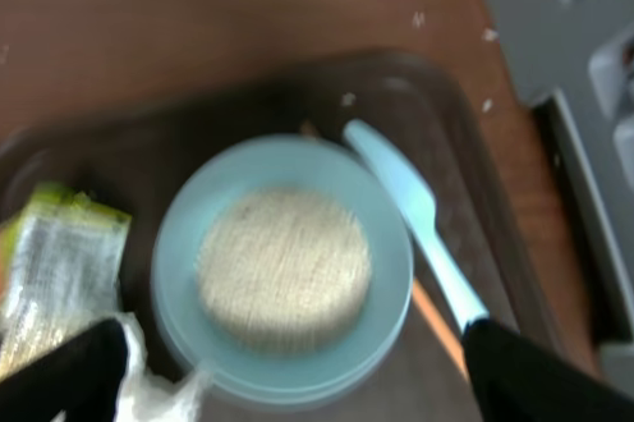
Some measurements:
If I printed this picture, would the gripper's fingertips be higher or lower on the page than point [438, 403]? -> In the picture, the gripper's fingertips appear higher than point [438, 403].
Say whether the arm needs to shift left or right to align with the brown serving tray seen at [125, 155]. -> Should be left.
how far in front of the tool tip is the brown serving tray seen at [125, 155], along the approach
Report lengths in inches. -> Something like 6.2in.
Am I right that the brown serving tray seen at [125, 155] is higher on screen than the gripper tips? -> Yes.
